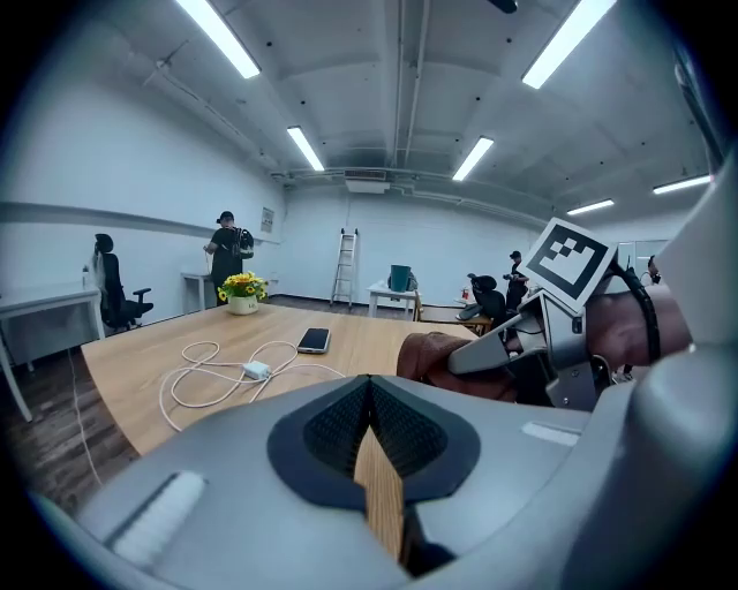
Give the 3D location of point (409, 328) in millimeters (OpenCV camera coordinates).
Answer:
(171, 155, 696)

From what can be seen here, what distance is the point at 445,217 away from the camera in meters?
3.947

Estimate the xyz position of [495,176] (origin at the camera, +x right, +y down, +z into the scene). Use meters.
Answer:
(3.137, -2.839, 3.279)

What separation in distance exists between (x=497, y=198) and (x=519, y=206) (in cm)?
72.6

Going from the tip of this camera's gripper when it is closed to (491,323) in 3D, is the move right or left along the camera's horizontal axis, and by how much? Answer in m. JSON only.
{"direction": "right", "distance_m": 1.085}

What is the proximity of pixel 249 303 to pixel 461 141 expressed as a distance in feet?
13.447

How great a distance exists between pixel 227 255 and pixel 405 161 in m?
3.821

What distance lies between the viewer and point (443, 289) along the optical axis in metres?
4.074

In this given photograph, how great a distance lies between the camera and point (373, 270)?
4182mm

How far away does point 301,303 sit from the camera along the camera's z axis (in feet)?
12.851

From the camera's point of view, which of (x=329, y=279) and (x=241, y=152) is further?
(x=329, y=279)

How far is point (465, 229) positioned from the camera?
392.5 cm

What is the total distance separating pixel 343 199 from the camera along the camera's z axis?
412.9cm

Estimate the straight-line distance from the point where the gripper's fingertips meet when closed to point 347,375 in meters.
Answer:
0.281

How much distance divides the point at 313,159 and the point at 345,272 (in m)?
2.529

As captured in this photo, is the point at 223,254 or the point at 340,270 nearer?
the point at 223,254

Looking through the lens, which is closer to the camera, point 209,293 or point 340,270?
point 209,293

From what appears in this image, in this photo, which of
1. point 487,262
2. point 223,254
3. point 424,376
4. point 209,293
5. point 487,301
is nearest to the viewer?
point 424,376

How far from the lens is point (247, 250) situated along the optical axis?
2068 mm

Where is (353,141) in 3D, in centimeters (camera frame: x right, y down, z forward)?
(-28.8, -291.6, 275.0)

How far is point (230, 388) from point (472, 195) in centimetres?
503.4

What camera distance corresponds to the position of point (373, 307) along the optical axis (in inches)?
75.25

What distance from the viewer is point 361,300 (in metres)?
4.252

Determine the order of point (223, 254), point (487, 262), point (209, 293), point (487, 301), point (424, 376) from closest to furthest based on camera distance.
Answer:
1. point (424, 376)
2. point (487, 301)
3. point (223, 254)
4. point (209, 293)
5. point (487, 262)

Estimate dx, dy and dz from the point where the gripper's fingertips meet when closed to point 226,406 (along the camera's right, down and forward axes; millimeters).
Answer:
(-236, 132, 93)

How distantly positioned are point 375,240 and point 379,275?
0.882m

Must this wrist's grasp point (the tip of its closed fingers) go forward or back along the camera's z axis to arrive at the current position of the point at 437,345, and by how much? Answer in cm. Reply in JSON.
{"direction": "forward", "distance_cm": 8.3}
